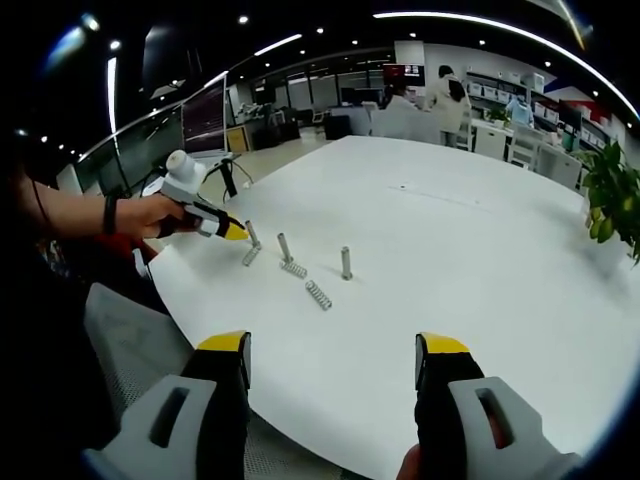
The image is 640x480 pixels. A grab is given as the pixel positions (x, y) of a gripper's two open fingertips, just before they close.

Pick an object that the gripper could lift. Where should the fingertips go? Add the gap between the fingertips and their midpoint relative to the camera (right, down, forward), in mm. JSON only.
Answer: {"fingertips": [[298, 294], [323, 280]], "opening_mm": 45, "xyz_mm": [-26, 66, 321]}

